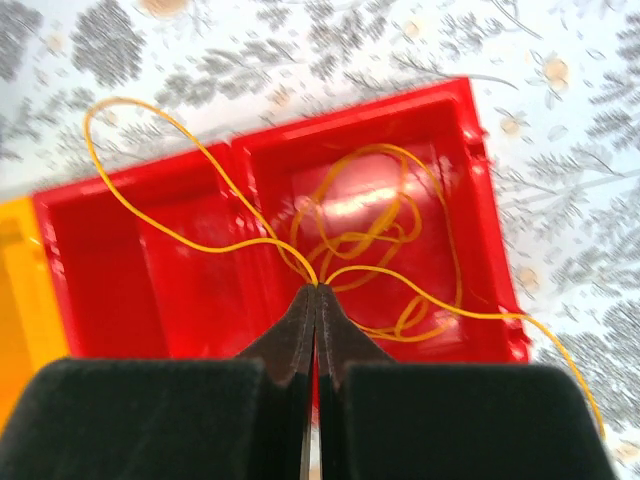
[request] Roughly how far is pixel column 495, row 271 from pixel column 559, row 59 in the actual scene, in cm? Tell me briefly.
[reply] Looks like 15.4 cm.
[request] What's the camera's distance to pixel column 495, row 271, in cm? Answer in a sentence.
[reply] Its depth is about 18.5 cm.
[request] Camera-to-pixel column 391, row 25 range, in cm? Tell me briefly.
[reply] Roughly 25.5 cm.
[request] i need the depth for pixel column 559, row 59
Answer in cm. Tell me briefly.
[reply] 24.1 cm, roughly.
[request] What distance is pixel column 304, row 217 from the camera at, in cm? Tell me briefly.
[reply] Maybe 27.0 cm.
